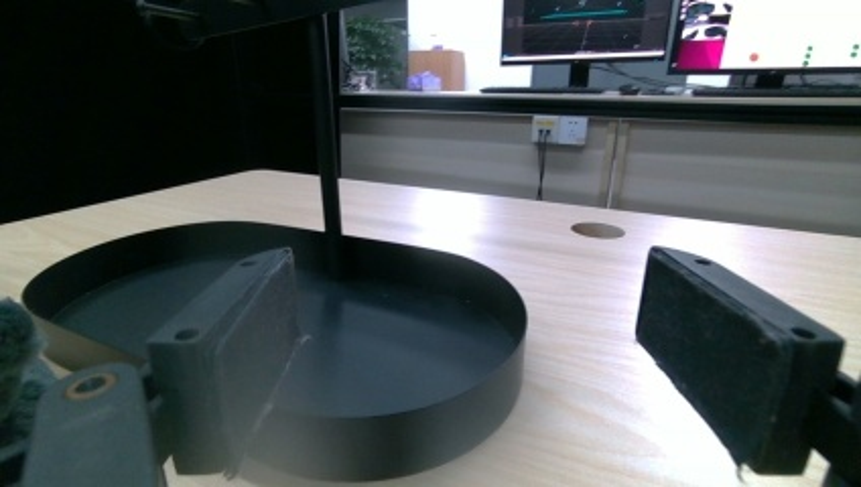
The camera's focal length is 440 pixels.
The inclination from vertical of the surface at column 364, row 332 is 89 deg.
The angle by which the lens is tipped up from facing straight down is 70 deg.
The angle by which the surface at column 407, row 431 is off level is 88 deg.
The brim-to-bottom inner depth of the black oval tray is 3cm.
